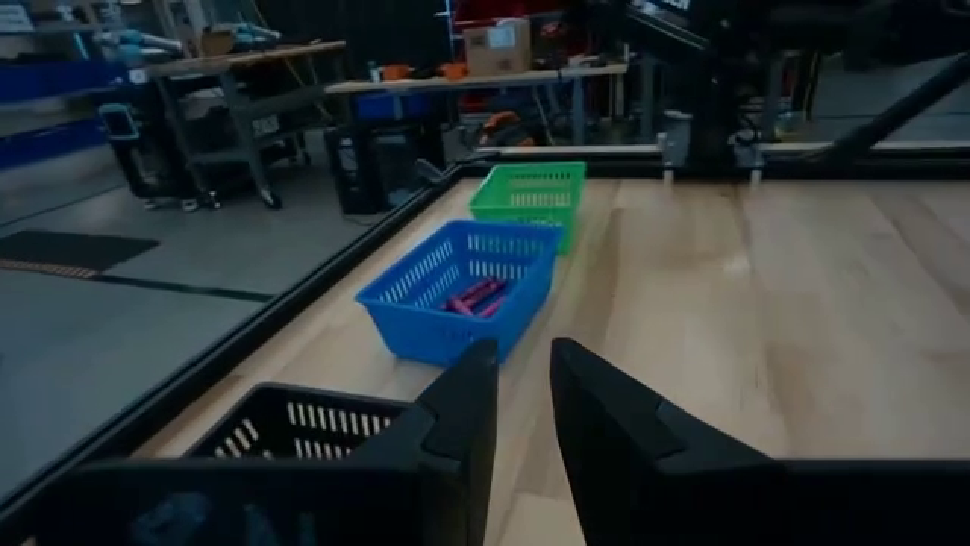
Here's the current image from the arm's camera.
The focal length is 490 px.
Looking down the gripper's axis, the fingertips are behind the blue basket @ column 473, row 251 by 0.345 m.
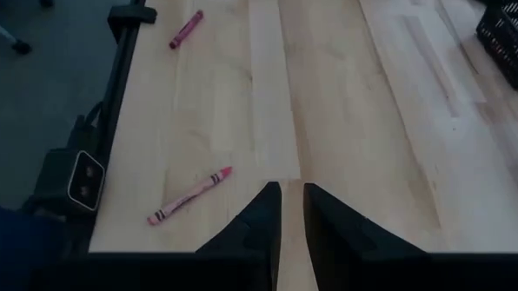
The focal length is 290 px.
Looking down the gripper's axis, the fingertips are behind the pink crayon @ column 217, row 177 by 0.159 m.
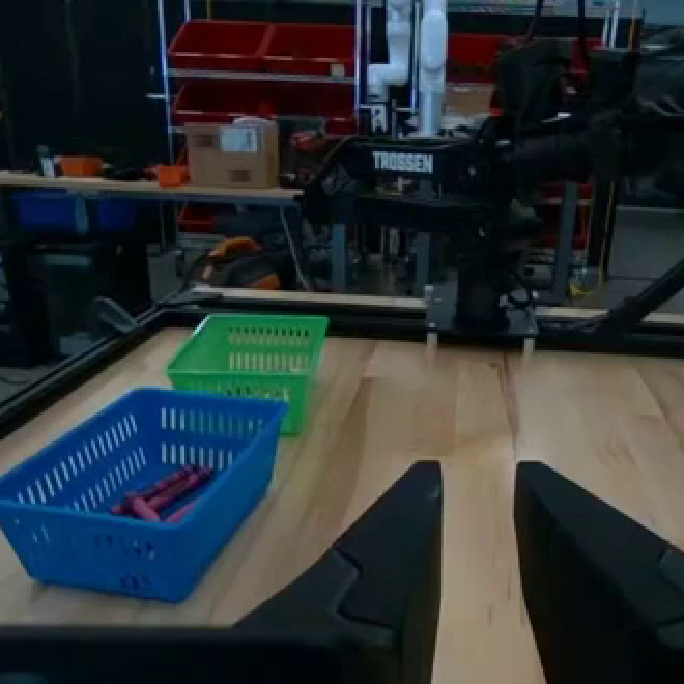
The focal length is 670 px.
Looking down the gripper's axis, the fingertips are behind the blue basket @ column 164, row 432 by 0.324 m.
